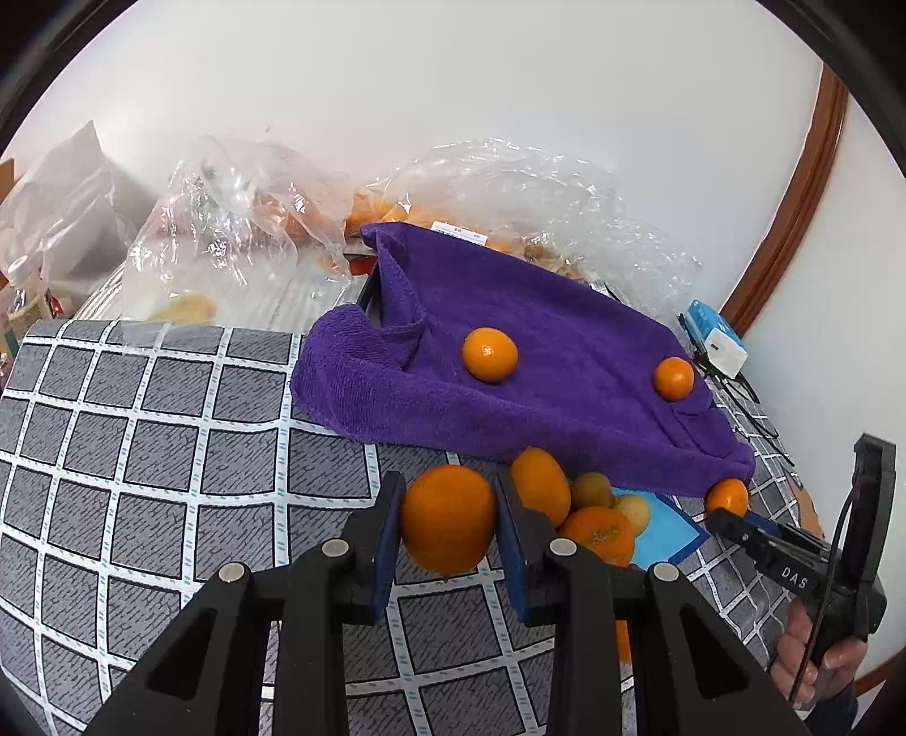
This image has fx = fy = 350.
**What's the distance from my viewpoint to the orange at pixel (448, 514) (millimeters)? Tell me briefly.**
About 99 millimeters from the camera.

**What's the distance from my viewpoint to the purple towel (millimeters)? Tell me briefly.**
About 247 millimeters from the camera.

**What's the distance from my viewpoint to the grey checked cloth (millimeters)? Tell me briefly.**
About 119 millimeters from the camera.

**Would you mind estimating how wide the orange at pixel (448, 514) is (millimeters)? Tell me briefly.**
roughly 30 millimeters

